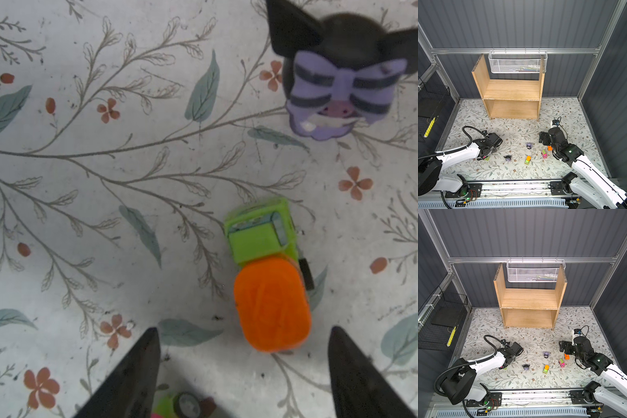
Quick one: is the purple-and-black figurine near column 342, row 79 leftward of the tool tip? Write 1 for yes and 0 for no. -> 0
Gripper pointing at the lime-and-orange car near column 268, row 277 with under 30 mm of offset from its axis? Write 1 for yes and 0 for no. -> 1
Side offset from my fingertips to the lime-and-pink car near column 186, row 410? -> Left 24 mm.
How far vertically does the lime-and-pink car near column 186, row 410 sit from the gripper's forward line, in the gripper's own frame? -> Down 47 mm.
